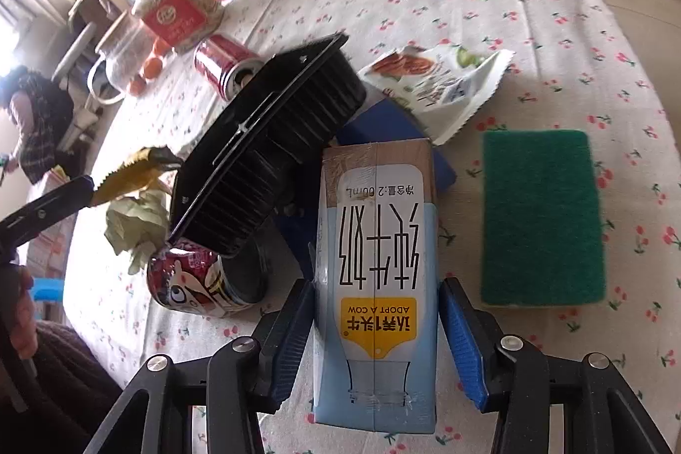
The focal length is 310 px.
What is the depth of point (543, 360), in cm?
6.5
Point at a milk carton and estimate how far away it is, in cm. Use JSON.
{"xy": [376, 281], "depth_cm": 10.6}
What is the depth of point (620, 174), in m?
0.143
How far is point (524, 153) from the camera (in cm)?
13.4
